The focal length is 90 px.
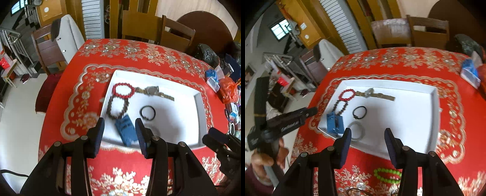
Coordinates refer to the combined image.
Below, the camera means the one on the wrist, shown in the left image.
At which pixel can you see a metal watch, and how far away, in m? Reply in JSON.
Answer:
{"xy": [152, 91], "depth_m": 0.273}

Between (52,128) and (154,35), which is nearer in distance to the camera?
(52,128)

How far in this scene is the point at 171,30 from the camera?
62.9cm

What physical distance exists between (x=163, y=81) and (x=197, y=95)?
0.169 meters

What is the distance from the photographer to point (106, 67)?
32.5cm

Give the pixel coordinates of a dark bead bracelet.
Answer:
(117, 108)

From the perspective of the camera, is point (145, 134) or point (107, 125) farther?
point (107, 125)

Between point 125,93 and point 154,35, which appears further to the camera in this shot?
point 154,35

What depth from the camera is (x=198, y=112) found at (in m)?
0.250

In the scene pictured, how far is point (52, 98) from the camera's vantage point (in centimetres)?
25.4

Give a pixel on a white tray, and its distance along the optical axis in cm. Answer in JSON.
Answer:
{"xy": [198, 105], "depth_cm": 25.4}

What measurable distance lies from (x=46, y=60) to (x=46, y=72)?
136mm

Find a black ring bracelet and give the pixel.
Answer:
[147,112]

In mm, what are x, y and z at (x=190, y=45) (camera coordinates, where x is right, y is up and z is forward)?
(742, 551, 627)

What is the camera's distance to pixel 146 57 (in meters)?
0.367

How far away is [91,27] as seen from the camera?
71.8 cm

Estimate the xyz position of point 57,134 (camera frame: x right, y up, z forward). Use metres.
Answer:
(-0.172, -0.099, 0.203)

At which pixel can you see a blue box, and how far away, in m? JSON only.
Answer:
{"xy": [126, 131], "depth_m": 0.175}

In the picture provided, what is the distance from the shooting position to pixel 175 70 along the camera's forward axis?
1.131ft

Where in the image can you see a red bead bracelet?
(123, 90)

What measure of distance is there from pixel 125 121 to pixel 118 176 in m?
0.143

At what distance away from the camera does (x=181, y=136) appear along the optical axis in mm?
213

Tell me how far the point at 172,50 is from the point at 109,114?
526 mm
